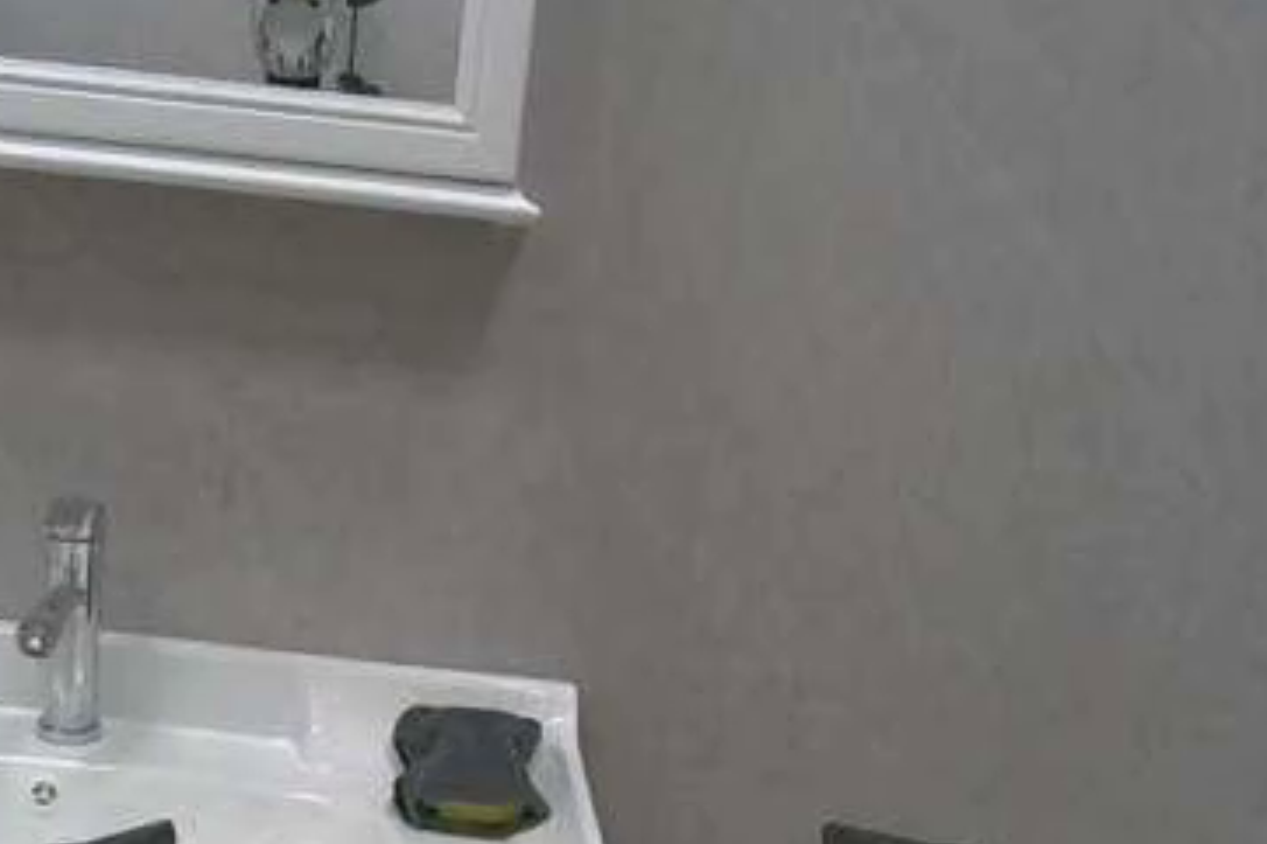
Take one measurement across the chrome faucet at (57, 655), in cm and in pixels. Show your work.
Physical size ≈ 19.0 cm
Edge pixels: (56, 740), (61, 499)
Size in the image = √((61 − 56)² + (740 − 499)²) = 241 px
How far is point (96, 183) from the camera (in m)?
1.04
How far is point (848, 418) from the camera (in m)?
1.05
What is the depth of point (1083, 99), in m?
0.99
